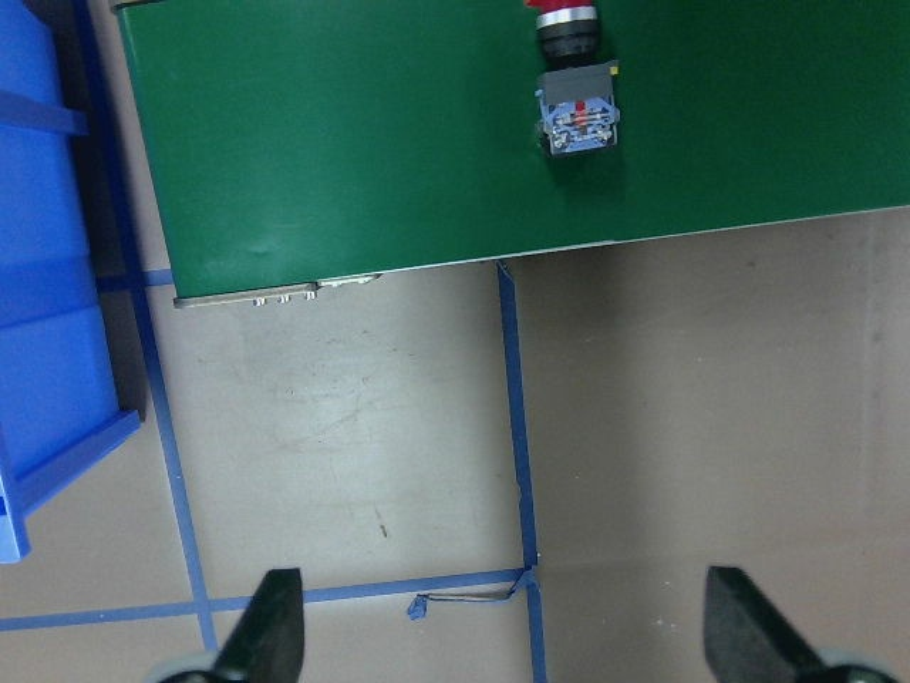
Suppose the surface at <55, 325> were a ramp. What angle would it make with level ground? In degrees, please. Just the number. 89
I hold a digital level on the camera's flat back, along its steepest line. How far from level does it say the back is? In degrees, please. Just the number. 12
